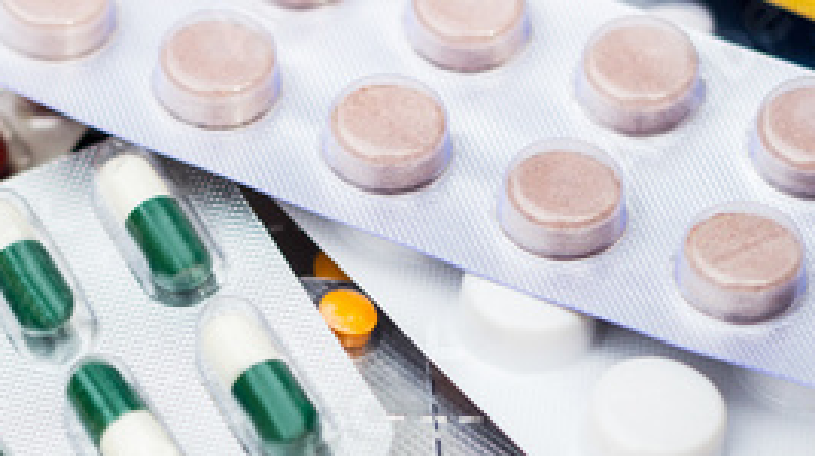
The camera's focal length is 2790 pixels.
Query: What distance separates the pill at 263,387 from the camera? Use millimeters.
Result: about 263 mm
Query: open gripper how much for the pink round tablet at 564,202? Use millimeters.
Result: about 12 mm
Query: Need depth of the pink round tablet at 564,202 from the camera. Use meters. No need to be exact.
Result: about 0.27 m
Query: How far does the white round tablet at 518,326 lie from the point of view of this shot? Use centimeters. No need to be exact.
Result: about 27 cm
